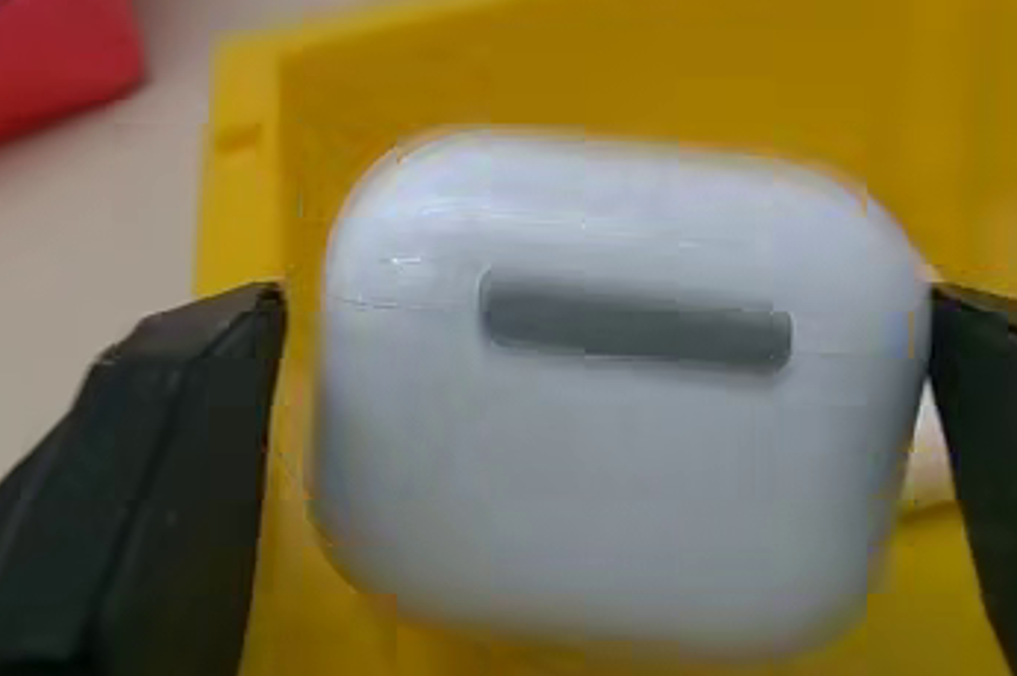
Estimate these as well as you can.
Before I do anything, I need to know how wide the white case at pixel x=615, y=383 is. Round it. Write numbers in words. five centimetres
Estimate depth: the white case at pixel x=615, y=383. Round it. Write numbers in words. ten centimetres
